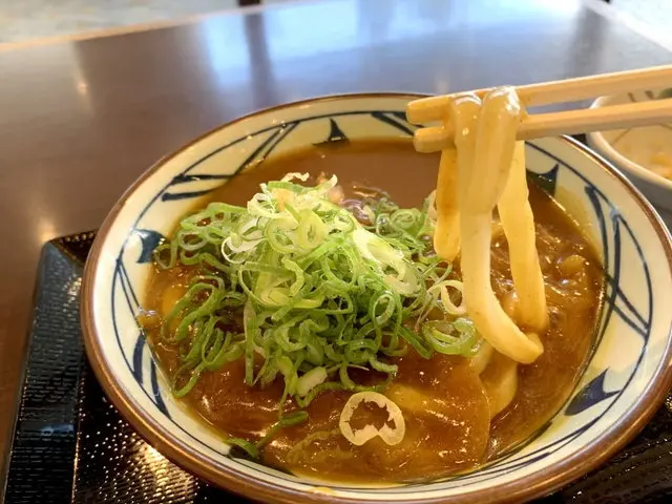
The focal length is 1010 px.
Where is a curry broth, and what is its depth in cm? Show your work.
Position in the image: (418, 380)
Edges: (169, 374), (594, 317)
Size in the image = sqrt((594 - 169)^2 + (374 - 317)^2) = 429 px
Physical size: about 15.8 cm
Distance from the camera = focal length * physical size / size in the image = 1010 * 15.8 / 429 = 37.2 cm
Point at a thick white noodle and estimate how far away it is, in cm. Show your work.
Position in the image: (479, 208)
Edges: (475, 97), (498, 351)
Size in the image = sqrt((498 - 475)^2 + (351 - 97)^2) = 255 px
Physical size: about 8.2 cm
Distance from the camera = focal length * physical size / size in the image = 1010 * 8.2 / 255 = 32.5 cm
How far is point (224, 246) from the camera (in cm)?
41.1
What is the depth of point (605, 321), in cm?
39.1
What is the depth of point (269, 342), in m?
0.371
